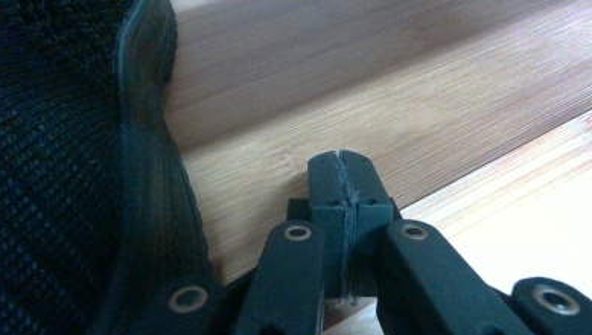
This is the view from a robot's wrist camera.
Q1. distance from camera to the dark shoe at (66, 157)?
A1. Roughly 6.0 cm.

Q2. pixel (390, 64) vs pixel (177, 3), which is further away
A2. Pixel (177, 3).

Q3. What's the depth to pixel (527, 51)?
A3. Roughly 15.0 cm.

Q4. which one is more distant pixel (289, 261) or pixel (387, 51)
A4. Pixel (387, 51).

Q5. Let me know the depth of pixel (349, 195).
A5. Roughly 8.0 cm.

